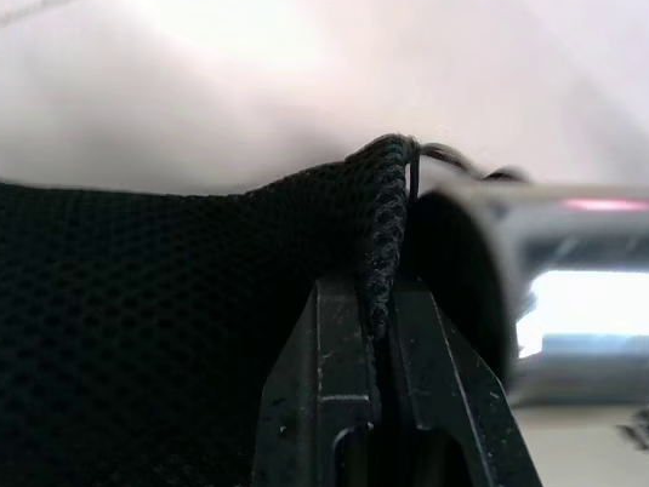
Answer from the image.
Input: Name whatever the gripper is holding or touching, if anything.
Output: The black mesh fabric's stitched edge
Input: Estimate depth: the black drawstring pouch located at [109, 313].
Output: ~96 millimetres.
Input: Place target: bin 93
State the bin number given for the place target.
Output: Bin 93
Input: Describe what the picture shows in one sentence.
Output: A close-up of dark gripper jaws at the edge of a black mesh fabric item with a stitched edge, with a blurry shiny metal cylinder to the right on a pale surface.
